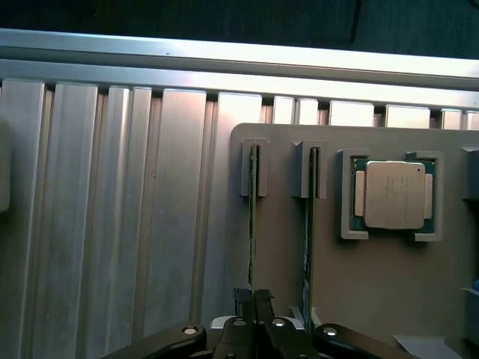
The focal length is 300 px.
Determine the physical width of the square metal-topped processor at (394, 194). 3.8 cm
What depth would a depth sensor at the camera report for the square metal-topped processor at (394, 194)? 18.4 cm
